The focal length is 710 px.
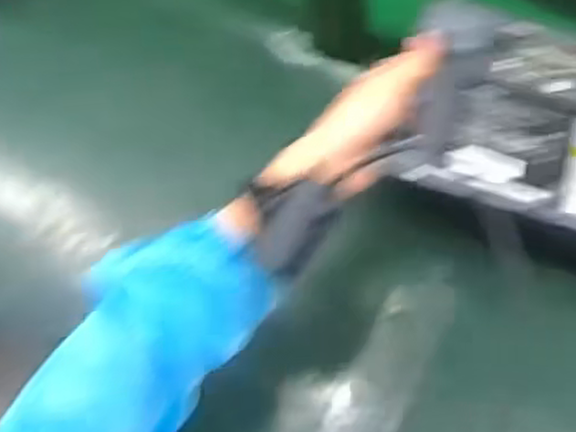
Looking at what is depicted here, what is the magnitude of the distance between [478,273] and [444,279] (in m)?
0.032

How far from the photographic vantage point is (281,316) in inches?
24.48

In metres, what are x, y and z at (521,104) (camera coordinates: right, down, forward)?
(0.175, -0.084, 0.520)

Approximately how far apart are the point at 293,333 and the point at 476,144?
0.750 ft

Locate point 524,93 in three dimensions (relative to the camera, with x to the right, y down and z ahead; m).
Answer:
(0.179, -0.093, 0.525)

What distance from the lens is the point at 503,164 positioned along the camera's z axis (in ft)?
1.636

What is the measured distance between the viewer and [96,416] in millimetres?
421

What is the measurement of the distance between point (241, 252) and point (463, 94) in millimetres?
213

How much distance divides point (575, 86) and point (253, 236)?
10.86 inches

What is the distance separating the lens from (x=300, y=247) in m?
0.442

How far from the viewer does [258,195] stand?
0.471m

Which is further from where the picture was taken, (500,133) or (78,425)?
(500,133)

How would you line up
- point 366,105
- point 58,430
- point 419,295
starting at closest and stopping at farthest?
point 58,430, point 366,105, point 419,295

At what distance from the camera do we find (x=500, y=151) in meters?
0.507

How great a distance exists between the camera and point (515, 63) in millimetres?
538

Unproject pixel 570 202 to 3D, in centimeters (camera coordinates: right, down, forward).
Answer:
(20.2, -1.0, 49.0)

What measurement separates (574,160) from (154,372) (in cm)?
32.2

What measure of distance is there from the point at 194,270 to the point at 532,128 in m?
0.265

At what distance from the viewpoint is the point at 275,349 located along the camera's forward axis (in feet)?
2.015

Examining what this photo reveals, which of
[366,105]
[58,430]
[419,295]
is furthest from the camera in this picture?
[419,295]

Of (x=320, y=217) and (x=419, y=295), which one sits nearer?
(x=320, y=217)

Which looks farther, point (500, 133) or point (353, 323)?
point (353, 323)

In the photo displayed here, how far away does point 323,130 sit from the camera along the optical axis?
49.0 centimetres
